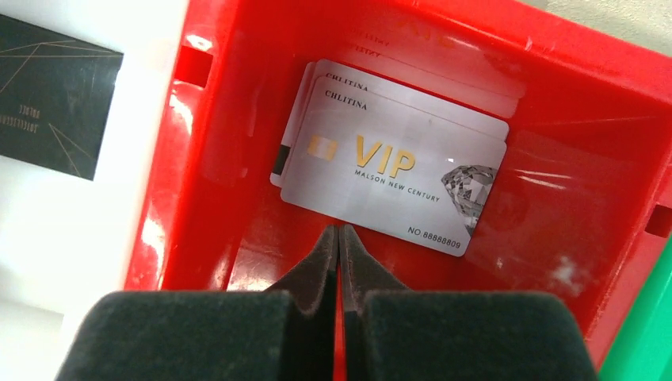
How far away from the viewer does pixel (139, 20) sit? Its depth is about 137 millimetres.
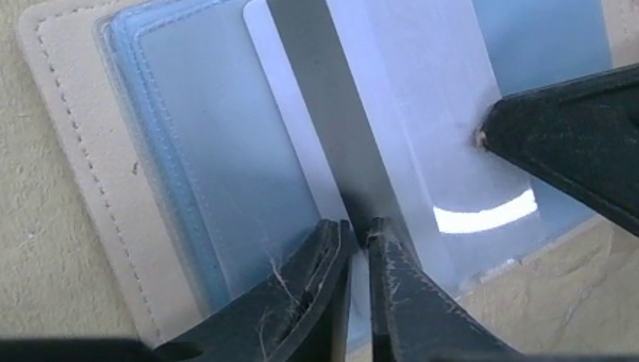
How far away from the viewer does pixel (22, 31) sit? Its depth is about 130 millimetres.
